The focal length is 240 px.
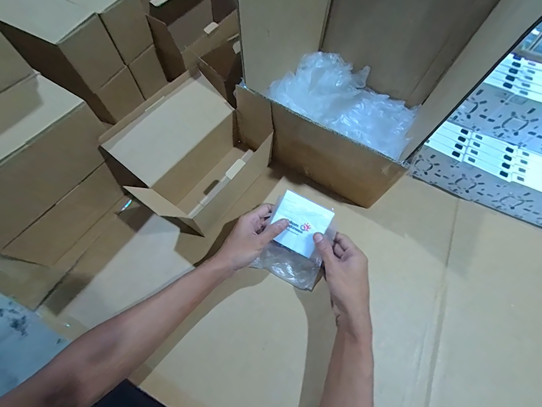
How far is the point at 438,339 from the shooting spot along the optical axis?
393mm

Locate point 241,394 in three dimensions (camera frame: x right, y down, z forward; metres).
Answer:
(-0.043, 0.276, 0.349)

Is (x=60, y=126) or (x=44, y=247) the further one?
(x=44, y=247)

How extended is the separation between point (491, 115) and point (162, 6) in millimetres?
661

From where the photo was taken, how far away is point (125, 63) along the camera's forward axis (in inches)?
19.03

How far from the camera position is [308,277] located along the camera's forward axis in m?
0.412

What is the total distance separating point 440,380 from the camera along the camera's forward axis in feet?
1.210

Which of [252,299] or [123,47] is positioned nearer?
[252,299]

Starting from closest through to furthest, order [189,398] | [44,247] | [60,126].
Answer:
[60,126]
[189,398]
[44,247]

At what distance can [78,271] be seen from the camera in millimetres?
405

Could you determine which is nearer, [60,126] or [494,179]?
[60,126]

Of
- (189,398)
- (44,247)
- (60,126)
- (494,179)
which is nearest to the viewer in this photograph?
(60,126)

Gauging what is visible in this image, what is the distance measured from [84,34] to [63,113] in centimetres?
18.7

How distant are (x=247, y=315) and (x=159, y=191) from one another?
25.2 cm

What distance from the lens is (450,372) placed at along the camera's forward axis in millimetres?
378

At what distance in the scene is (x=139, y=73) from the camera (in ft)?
1.717

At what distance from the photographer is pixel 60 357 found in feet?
0.971

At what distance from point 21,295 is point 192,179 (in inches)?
12.49

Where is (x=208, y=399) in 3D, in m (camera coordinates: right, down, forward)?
(-0.089, 0.276, 0.339)

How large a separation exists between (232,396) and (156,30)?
2.254 feet

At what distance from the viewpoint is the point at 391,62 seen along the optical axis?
531mm

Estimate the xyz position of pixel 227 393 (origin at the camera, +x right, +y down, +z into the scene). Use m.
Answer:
(-0.063, 0.273, 0.347)

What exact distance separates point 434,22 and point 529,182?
0.339 meters
